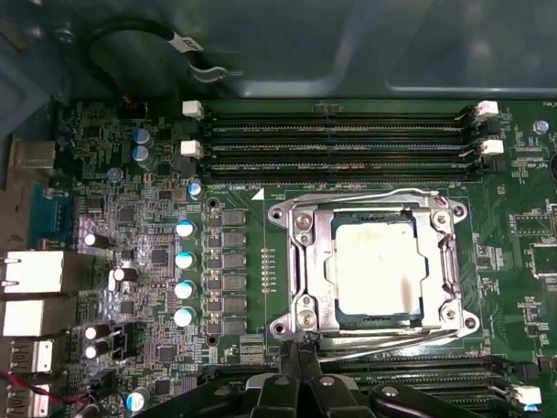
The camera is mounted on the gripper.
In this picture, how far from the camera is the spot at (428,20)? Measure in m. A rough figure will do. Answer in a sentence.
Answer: The estimated depth of the spot at (428,20) from the camera is 0.14 meters.
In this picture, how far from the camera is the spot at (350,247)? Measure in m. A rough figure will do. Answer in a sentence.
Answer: The estimated depth of the spot at (350,247) from the camera is 0.18 meters.
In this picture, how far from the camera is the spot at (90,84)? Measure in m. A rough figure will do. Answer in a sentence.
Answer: The estimated depth of the spot at (90,84) from the camera is 0.18 meters.
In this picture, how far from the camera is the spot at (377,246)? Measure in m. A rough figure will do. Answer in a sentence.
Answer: The estimated depth of the spot at (377,246) from the camera is 0.18 meters.
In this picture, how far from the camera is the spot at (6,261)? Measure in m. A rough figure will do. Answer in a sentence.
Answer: The estimated depth of the spot at (6,261) from the camera is 0.14 meters.
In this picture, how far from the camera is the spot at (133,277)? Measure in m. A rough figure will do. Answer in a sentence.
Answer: The estimated depth of the spot at (133,277) from the camera is 0.17 meters.
